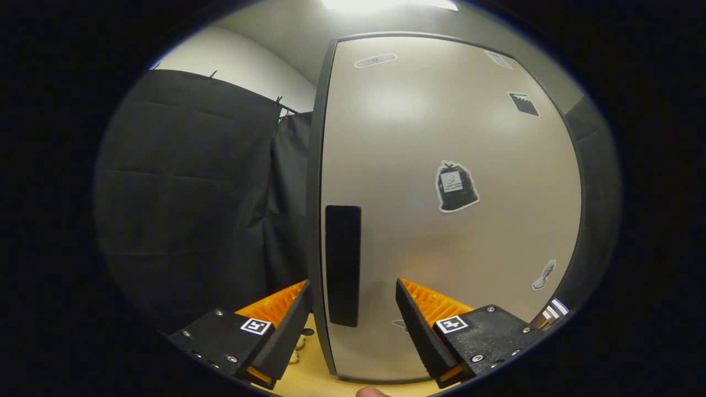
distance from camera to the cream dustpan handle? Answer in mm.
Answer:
Cream dustpan handle not visible.
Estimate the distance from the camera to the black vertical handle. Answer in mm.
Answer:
154 millimeters.
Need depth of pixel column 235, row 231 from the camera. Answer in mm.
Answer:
559 millimeters.
